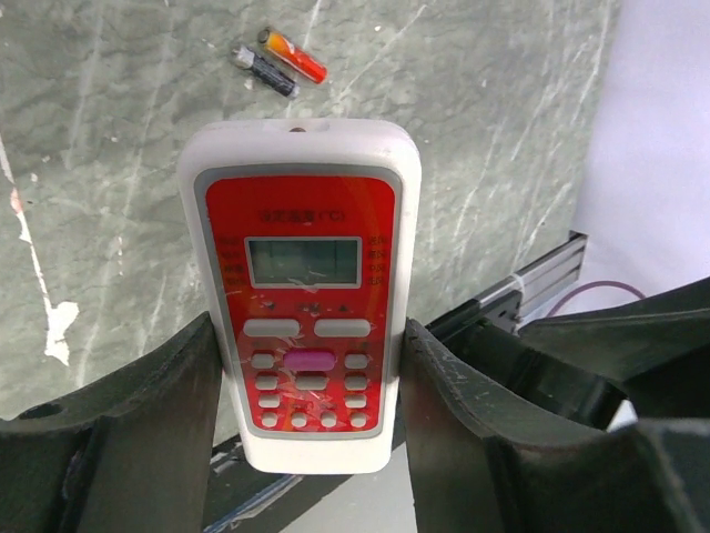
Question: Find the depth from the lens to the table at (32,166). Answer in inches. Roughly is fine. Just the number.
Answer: 7

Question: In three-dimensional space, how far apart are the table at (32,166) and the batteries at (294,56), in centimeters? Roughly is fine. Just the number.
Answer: 14

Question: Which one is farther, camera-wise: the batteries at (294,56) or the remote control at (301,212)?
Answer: batteries

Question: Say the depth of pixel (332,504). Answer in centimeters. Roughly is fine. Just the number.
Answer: 44

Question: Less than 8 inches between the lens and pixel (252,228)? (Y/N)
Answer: Y

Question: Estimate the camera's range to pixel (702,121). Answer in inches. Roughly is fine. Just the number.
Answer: 22

